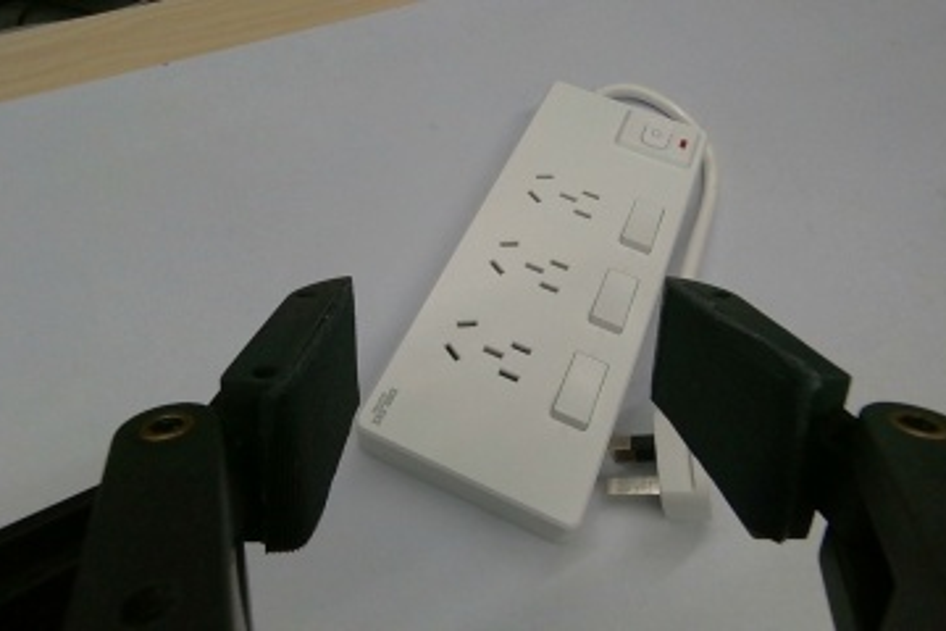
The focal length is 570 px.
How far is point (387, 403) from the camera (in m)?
0.208
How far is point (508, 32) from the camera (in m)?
0.358
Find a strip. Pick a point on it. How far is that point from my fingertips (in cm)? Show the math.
Where the fingertips would meet: at (519, 353), depth ≈ 11.4 cm
Strip: at (532, 303), depth ≈ 23.2 cm
Forward = object depth - fingertip depth = 23.2 - 11.4 = 11.8 cm
Right of the fingertips ≈ 1.5 cm
Down from the fingertips ≈ -1.2 cm
Straight-line distance = sqrt(forward^2 + right^2 + down^2) = sqrt(11.8^2 + 1.5^2 + (-1.2)^2) = 12.0 cm
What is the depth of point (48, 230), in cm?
26.7
